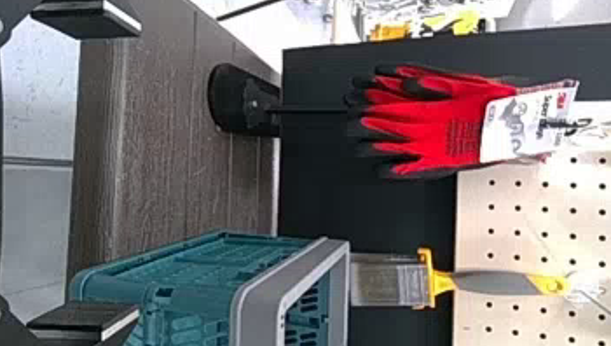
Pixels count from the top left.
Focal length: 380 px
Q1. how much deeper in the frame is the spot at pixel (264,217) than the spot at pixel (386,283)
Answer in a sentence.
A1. Relative to the spot at pixel (386,283), the spot at pixel (264,217) is further back by 16.3 cm.

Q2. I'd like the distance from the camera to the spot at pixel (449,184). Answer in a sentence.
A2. In this image, the depth of the spot at pixel (449,184) is roughly 50.8 cm.

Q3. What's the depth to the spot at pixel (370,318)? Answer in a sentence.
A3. The camera sees the spot at pixel (370,318) at a depth of 53.0 cm.

